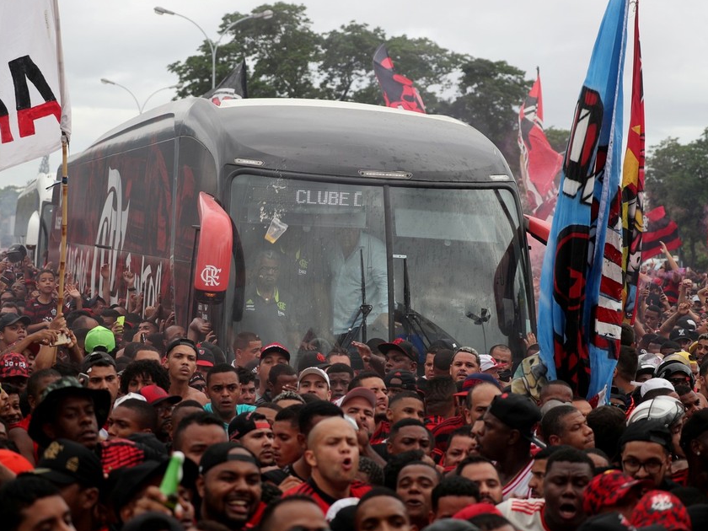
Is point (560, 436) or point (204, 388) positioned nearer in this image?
point (560, 436)

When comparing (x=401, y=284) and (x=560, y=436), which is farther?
(x=401, y=284)

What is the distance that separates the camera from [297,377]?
29.7 ft

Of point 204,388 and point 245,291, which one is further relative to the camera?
point 245,291

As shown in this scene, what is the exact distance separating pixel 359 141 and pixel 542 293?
11.4ft

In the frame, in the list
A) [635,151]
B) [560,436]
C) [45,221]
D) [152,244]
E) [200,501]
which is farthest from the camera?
[45,221]

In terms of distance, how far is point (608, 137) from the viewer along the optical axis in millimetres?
8444

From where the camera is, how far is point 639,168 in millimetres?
10012

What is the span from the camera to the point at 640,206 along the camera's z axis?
10.0 meters

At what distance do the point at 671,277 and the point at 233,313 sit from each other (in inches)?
384

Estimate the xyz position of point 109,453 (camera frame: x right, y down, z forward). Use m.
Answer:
(-1.03, 0.79, 4.95)

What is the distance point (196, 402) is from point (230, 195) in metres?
4.50

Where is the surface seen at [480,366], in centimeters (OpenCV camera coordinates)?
(100, 80, 938)

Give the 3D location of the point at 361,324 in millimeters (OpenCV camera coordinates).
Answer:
(65, 533, 10688)

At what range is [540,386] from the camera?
27.6 ft

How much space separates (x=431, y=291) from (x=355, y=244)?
83 cm

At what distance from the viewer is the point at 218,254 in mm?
9741

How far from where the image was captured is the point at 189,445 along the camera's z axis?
5365 millimetres

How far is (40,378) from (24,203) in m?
26.5

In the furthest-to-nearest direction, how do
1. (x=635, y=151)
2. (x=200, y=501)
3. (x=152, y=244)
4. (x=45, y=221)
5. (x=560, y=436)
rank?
(x=45, y=221), (x=152, y=244), (x=635, y=151), (x=560, y=436), (x=200, y=501)

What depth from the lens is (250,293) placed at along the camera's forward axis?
10743 mm

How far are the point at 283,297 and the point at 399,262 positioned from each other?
1.12 meters

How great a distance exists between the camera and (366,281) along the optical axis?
10.8 metres
